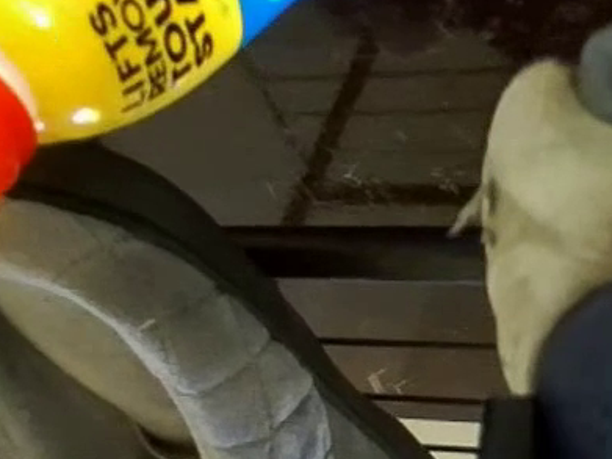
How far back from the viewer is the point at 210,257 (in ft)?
0.926

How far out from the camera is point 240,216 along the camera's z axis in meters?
0.600

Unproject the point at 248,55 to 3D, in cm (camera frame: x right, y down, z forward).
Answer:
(-2.2, -7.1, 49.8)

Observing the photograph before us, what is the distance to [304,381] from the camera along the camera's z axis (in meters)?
0.308

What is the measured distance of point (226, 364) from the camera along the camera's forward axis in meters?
0.282

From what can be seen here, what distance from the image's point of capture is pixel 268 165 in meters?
0.555

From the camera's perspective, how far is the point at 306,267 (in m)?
0.313

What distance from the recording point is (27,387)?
1.086 ft

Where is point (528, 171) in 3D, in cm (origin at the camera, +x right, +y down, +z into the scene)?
(2.9, -0.8, 14.8)

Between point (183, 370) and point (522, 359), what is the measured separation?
13.8 centimetres

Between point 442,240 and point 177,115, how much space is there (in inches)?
10.91

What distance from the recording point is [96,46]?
0.209 meters

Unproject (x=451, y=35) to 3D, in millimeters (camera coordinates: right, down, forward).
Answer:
(56, -74, 442)

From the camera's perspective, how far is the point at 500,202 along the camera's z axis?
15.5cm

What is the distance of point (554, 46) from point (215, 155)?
0.195m

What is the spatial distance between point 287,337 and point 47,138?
4.29 inches
